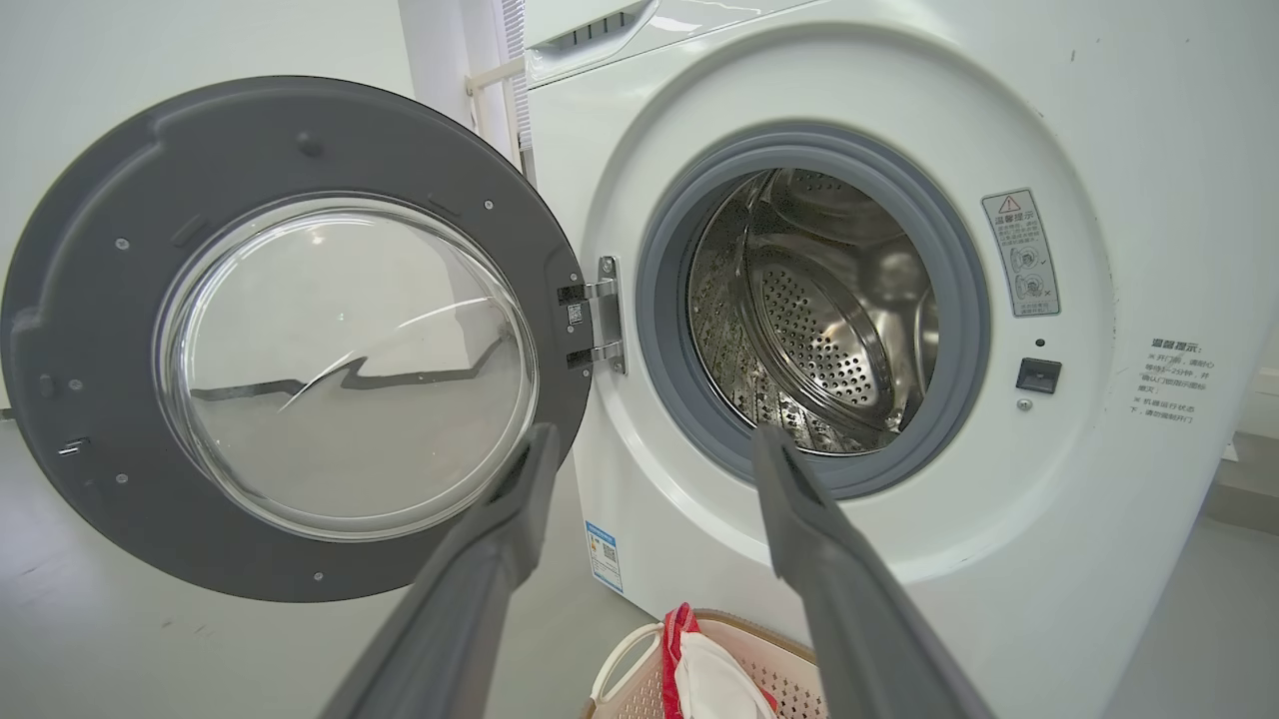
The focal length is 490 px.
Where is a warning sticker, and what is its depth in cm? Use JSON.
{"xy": [1010, 208], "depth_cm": 29.5}
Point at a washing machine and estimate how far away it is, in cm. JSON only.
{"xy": [912, 158], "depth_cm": 32.2}
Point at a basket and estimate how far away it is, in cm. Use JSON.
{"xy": [774, 660], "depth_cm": 50.0}
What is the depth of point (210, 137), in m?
0.325
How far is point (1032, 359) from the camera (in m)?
0.311
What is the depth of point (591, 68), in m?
0.459
